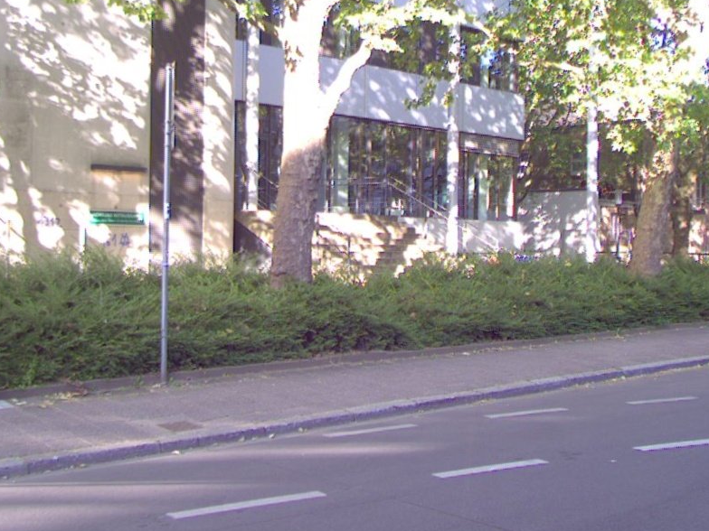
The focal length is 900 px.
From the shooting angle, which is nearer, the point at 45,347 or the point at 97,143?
the point at 45,347

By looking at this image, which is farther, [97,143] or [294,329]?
[97,143]

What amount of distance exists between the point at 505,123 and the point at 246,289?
24.4 meters

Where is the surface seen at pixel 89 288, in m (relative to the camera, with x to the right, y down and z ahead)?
(-2.98, 0.25, 9.88)

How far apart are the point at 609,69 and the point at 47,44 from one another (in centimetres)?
1076

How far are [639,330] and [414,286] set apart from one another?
4.72m

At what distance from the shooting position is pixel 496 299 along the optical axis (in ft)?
44.9

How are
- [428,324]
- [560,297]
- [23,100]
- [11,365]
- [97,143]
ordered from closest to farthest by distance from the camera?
1. [11,365]
2. [428,324]
3. [560,297]
4. [23,100]
5. [97,143]

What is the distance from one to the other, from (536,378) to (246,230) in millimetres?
11493

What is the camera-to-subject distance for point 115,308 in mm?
9555

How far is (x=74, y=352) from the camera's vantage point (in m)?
8.89

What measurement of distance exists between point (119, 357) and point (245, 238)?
12.0 metres

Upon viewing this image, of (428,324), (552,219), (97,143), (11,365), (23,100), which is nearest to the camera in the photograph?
(11,365)

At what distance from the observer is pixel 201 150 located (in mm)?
19088

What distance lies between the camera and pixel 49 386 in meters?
8.44

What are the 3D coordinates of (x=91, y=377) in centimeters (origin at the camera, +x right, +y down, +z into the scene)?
(-262, 107, 880)

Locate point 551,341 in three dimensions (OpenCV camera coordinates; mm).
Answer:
(2961, 1117, 13964)

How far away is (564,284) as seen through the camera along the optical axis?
15386 millimetres

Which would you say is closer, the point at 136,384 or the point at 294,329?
the point at 136,384

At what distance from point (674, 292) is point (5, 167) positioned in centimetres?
1257

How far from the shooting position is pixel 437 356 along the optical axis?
1188cm

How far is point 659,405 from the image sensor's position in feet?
30.2

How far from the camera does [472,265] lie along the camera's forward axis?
53.2 ft
